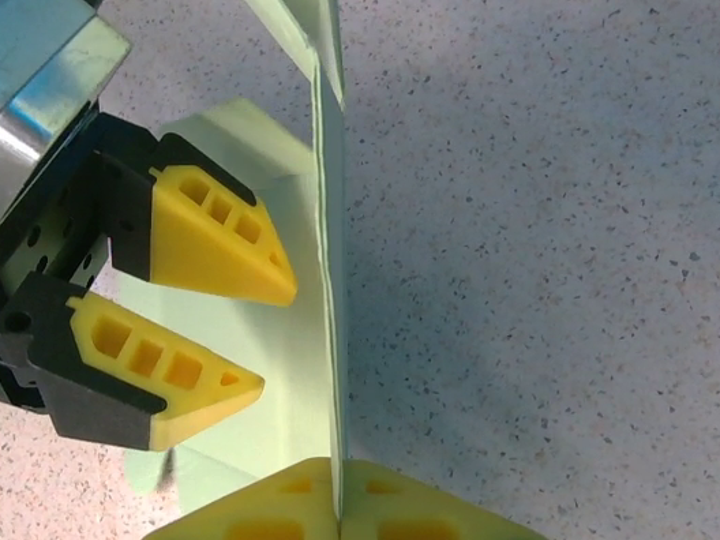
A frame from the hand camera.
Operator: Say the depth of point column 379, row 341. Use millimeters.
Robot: 291
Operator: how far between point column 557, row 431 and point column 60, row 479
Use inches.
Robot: 11.8
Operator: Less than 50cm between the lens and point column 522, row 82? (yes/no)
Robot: Yes
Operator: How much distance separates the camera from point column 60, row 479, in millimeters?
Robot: 326
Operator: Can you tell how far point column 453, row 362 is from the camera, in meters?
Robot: 0.278
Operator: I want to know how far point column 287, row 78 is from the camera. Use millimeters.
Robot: 348
